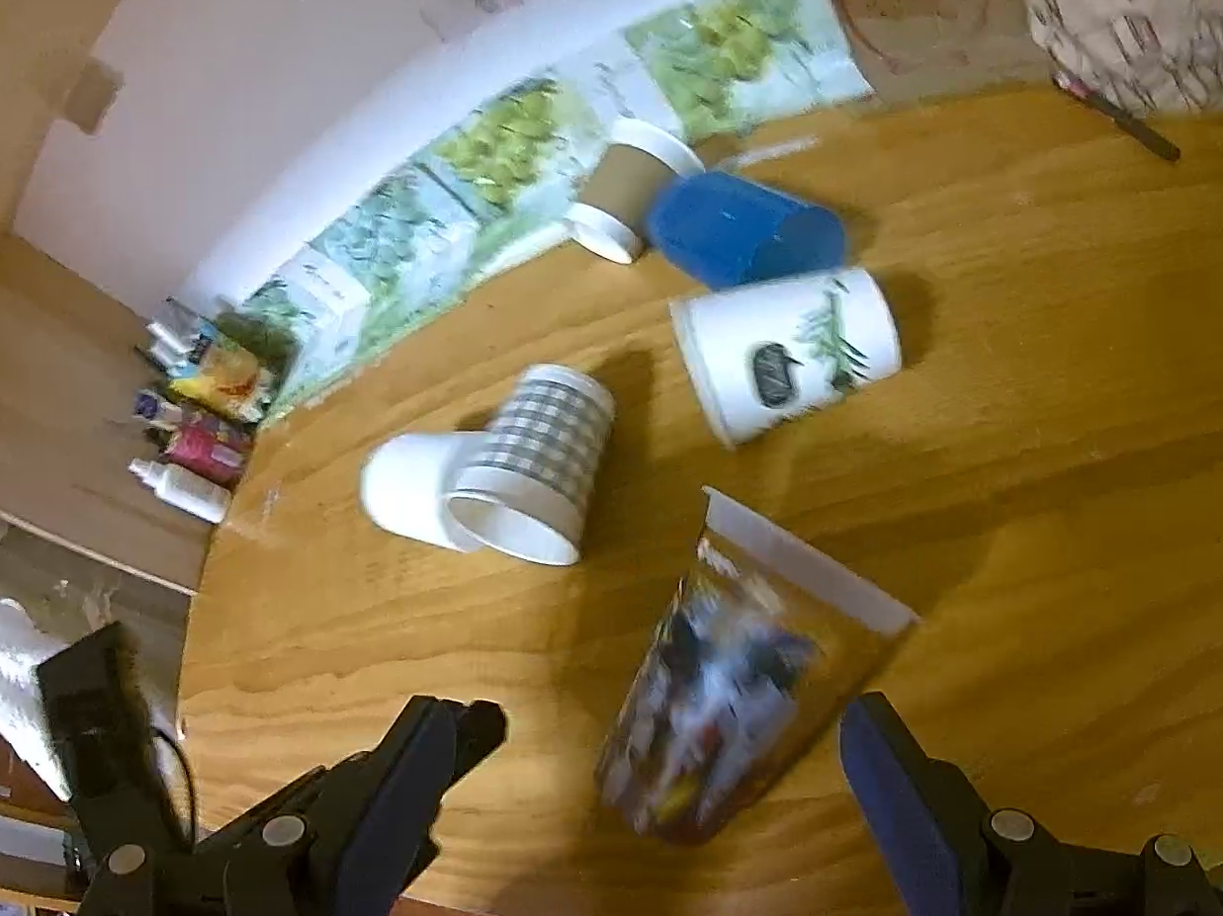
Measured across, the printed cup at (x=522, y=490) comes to 0.060 m.
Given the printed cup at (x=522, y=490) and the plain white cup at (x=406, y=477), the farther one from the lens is the plain white cup.
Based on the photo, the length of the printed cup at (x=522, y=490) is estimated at 0.100 m.
